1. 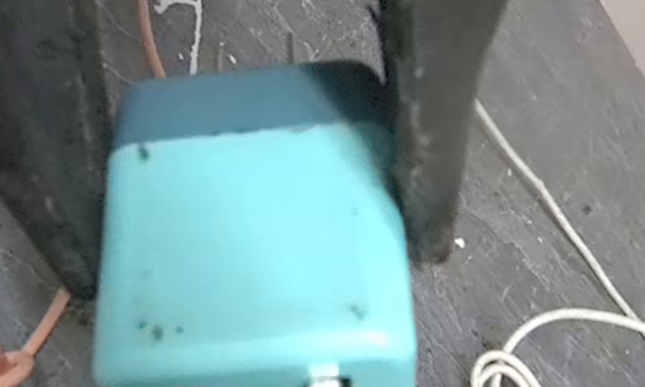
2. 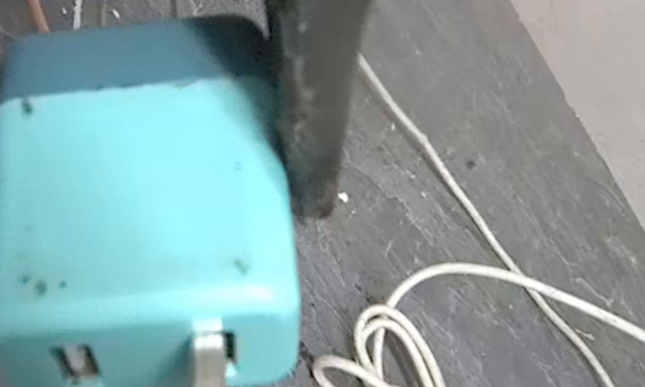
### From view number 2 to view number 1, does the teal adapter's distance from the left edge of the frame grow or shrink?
Grow

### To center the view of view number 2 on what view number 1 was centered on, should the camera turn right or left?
Left

